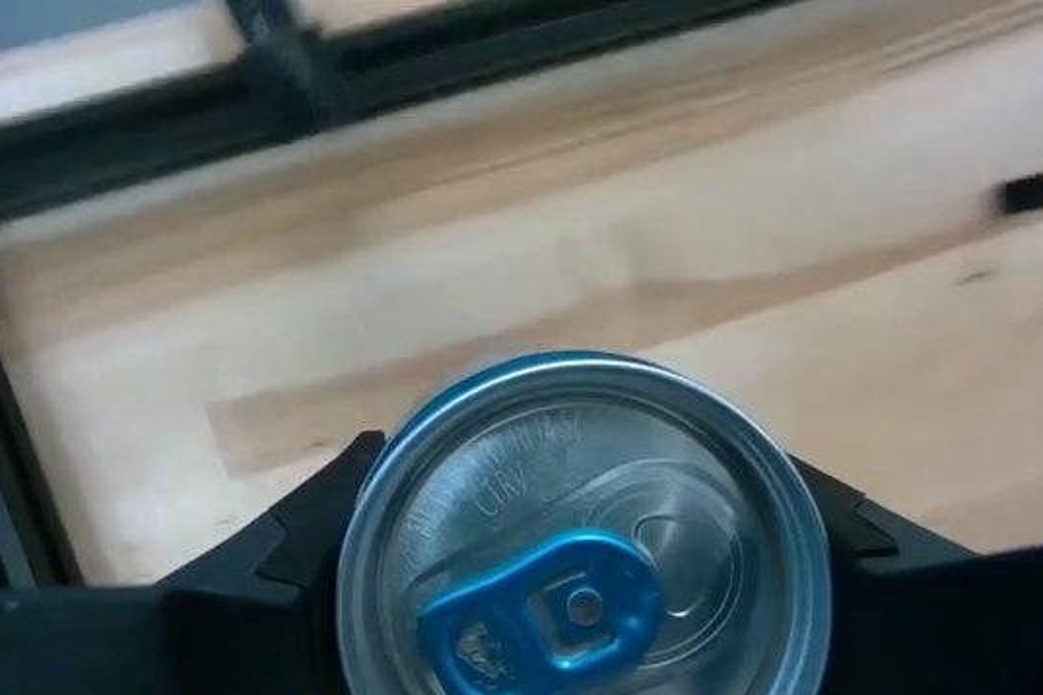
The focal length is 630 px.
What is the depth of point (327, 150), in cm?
19.4
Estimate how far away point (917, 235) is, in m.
0.218
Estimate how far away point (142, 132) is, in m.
0.175
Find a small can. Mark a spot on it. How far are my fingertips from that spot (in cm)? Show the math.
Where the fingertips would meet: at (540, 464), depth ≈ 11.0 cm
Small can: at (583, 556), depth ≈ 6.3 cm
Forward = object depth − fingertip depth = 6.3 − 11.0 = -4.7 cm
Right of the fingertips ≈ 0.0 cm
Down from the fingertips ≈ 0.1 cm
Straight-line distance = √(forward² + right² + down²) = √((-4.7)² + 0.0² + 0.1²) = 4.7 cm
